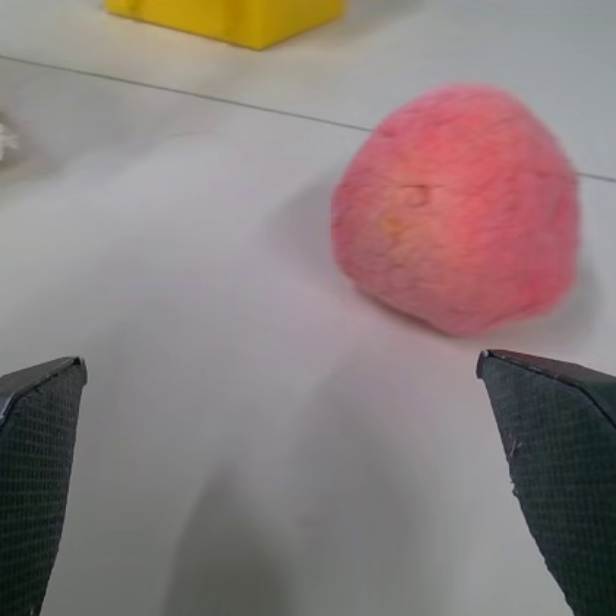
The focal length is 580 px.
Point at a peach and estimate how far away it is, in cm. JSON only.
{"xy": [458, 209], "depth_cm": 13.8}
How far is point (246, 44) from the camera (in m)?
0.347
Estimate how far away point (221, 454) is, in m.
0.139
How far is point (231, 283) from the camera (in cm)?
18.6
